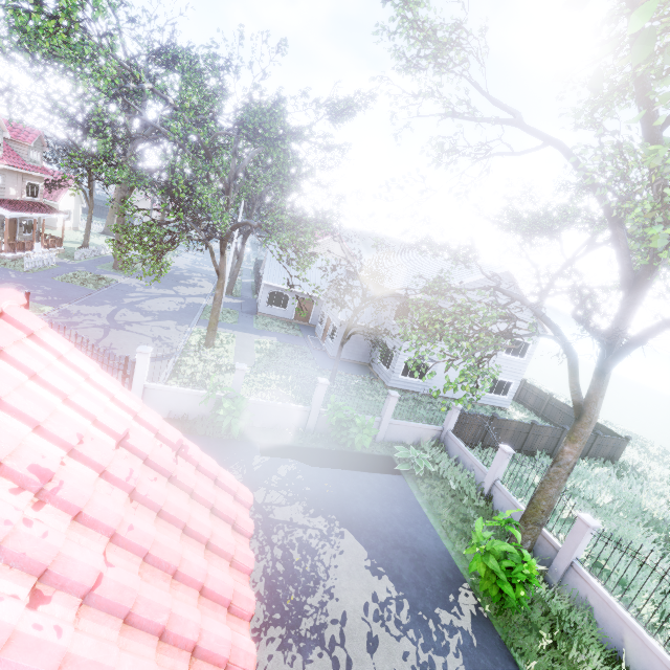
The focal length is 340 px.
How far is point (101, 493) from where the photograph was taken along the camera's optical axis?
335 cm

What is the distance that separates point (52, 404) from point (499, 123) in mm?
10210

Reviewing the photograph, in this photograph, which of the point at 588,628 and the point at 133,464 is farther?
the point at 588,628

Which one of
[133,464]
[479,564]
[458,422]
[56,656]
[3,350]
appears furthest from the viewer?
[458,422]

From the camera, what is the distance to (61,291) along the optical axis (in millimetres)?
21625

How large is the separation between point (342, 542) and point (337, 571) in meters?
0.91

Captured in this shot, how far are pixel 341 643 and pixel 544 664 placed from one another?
4.77 m

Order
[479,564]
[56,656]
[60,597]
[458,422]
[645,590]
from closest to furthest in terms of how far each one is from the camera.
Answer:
[56,656] < [60,597] < [479,564] < [645,590] < [458,422]

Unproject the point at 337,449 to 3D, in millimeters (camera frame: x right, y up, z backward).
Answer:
(107, -4694, -13719)

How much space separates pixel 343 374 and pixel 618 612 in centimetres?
1539

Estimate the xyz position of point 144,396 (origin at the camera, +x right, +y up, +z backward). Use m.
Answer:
(-6.86, -2.21, -12.10)

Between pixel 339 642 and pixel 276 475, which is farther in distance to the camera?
pixel 276 475

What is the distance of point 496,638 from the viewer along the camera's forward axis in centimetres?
812

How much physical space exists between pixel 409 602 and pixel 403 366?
14.0 m

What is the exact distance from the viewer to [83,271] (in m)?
26.7

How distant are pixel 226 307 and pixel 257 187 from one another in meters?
12.5

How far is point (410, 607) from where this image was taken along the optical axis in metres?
8.21

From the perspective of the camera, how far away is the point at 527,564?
27.8 feet

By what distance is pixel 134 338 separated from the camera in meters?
18.2

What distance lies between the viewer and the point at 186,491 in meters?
4.42

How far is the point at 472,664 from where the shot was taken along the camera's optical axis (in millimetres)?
7383

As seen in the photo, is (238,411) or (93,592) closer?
(93,592)

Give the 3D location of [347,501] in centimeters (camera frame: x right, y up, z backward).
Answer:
(40, -551, -1105)
